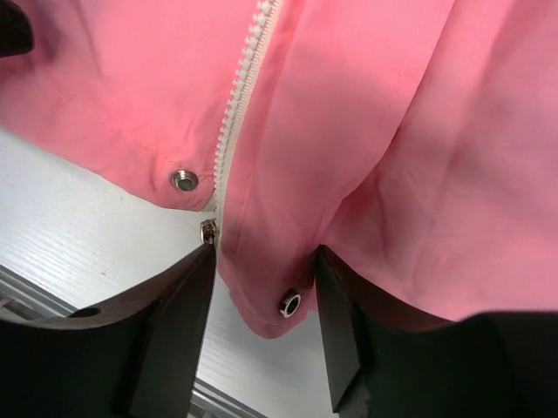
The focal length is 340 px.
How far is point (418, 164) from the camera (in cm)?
12.6
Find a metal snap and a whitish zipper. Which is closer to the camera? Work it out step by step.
Metal snap: pixel (185, 180), depth: about 13.9 cm
Whitish zipper: pixel (266, 17), depth: about 10.0 cm
Depths: 10.0 < 13.9
Answer: whitish zipper
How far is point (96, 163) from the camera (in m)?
0.138
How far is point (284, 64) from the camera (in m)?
0.103
